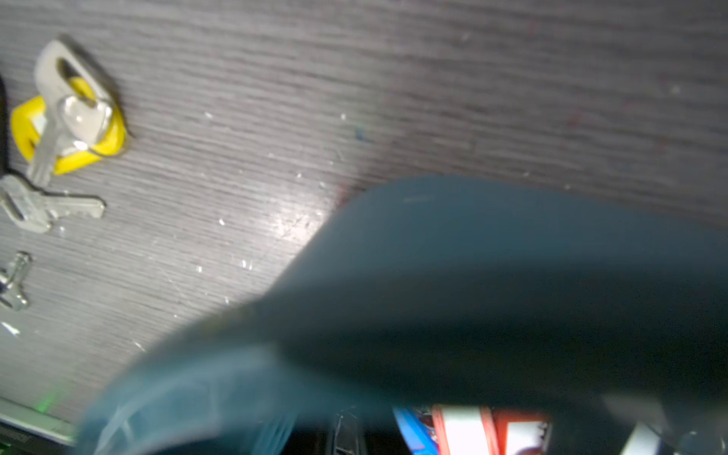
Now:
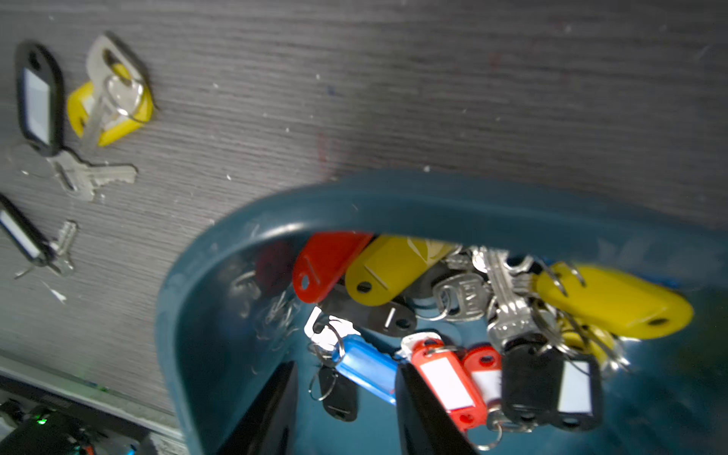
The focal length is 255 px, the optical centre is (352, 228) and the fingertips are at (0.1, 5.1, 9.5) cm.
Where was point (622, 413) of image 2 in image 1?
out of view
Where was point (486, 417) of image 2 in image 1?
out of view
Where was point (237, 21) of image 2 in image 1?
[239, 39]
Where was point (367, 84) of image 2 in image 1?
[406, 132]
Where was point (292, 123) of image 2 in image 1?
[306, 169]
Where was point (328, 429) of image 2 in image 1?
out of view
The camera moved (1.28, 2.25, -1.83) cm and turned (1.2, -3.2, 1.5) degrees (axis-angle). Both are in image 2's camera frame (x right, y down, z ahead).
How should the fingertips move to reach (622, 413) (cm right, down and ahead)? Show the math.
Match in image 1: out of view, so can't triangulate
Depth by eye ≈ 10.9 cm
Right of the camera ≈ 11.6 cm
Down from the camera ≈ 7.4 cm
From the fingertips = (right, down, depth) - fingertips = (11.6, 7.4, 10.9) - (0.1, 5.1, 9.5) = (11.5, 2.3, 1.4) cm
Would the fingertips close on that exact spot? no
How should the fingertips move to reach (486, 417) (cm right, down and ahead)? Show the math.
Match in image 1: out of view, so can't triangulate
Depth by eye ≈ 12.3 cm
Right of the camera ≈ 6.5 cm
Down from the camera ≈ 8.5 cm
From the fingertips = (right, down, depth) - fingertips = (6.5, 8.5, 12.3) - (0.1, 5.1, 9.5) = (6.4, 3.4, 2.8) cm
Would the fingertips close on that exact spot? no
